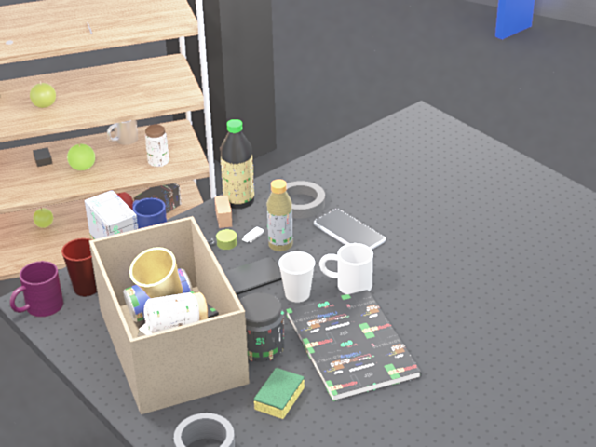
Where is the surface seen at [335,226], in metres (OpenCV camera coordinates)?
(0.080, 0.007, 2.375)

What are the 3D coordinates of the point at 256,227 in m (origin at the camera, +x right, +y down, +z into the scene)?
(-0.088, 0.009, 2.379)

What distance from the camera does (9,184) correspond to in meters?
3.267

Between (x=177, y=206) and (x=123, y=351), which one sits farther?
(x=177, y=206)

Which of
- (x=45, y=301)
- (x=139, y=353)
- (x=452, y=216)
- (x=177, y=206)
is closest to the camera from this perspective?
(x=139, y=353)

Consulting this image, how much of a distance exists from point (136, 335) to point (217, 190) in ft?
5.193

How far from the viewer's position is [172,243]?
214.7 cm

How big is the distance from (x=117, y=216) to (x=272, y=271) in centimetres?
32.9

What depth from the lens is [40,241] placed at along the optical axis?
342.8cm

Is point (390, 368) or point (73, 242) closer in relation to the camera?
point (390, 368)

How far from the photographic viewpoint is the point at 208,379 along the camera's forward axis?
1966mm

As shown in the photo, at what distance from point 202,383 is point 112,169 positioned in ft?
4.838

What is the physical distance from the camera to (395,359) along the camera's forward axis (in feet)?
6.667

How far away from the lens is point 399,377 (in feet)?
6.548

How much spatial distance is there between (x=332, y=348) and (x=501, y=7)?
2.700 meters

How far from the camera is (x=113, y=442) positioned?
2777 mm

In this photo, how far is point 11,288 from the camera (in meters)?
3.274
